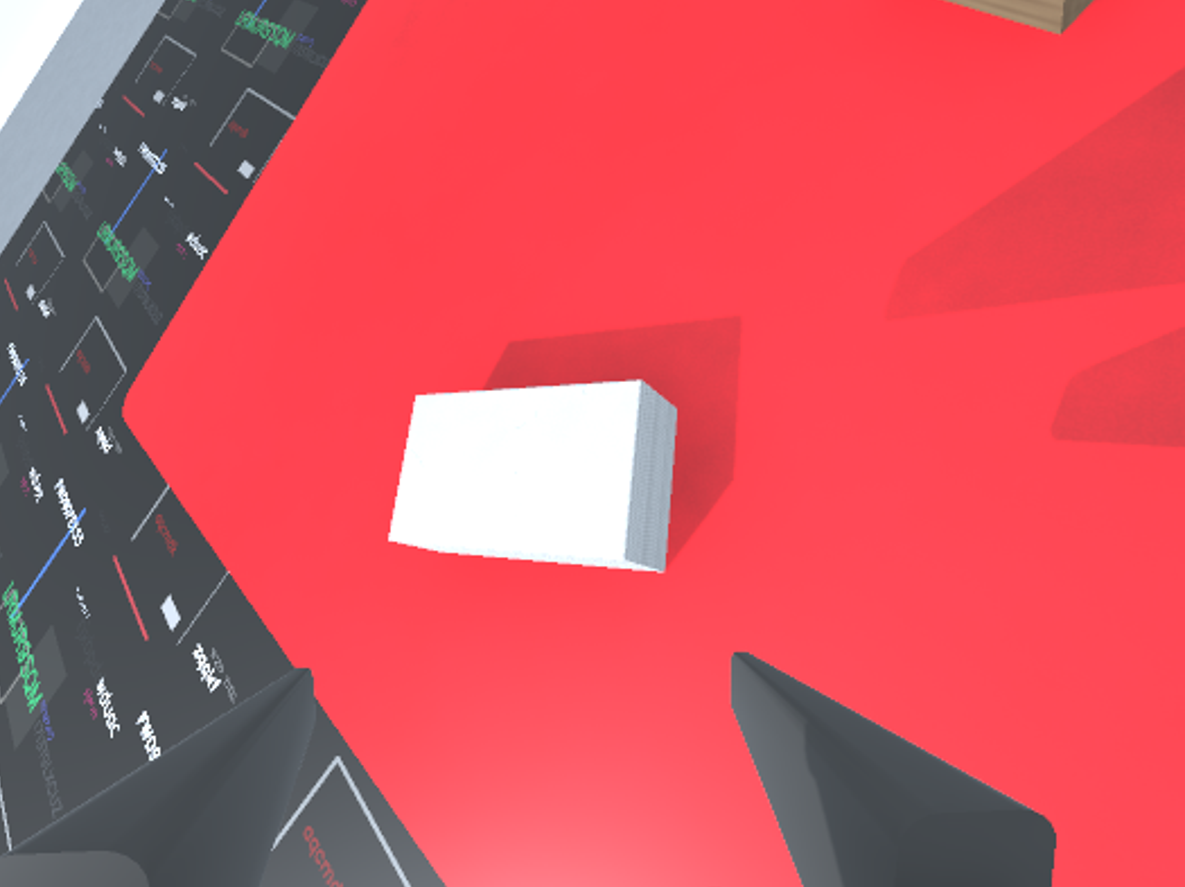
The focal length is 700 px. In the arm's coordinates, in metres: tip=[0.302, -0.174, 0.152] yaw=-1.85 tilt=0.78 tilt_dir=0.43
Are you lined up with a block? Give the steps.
Block: pixel (540, 475)
Going straight down, the gripper lands at: (697, 682)
Offset right in the image ≈ -0.030 m
Offset up in the image ≈ 0.059 m
Image right, in the arm's axes = (cos(yaw), sin(yaw)) = (cos(-1.85), sin(-1.85)) = (-0.276, -0.961)
Image up, in the arm's axes = (-sin(yaw), cos(yaw)) = (0.961, -0.276)
Move = offset right * image right + offset up * image up = -0.030 * (-0.276, -0.961) + 0.059 * (0.961, -0.276) = (0.065, 0.013) m
New position = tip + move = (0.302, -0.174) + (0.065, 0.013) = (0.367, -0.161) m
Distance to move = sqrt(0.065^2 + 0.013^2) = 0.066 m
Lined up (within 0.02 m)? 0.066 >= 0.02, so no
